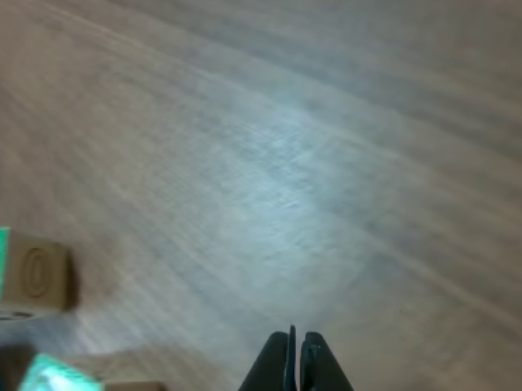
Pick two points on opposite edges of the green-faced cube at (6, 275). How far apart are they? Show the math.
Physical size ≈ 3.5 cm
Endpoints: (6, 228), (6, 319)
Size in pixels = 319 - 228 = 91 px
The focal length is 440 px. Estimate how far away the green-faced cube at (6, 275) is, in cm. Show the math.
Depth = focal length * physical size / size in pixels = 440 * 3.5 / 91 = 16.9 cm
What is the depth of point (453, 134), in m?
0.151
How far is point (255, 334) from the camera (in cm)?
15.0
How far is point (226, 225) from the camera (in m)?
0.168
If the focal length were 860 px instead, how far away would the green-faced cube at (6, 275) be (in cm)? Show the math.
Depth = focal length * physical size / size in pixels = 860 * 3.5 / 91 = 33.1 cm
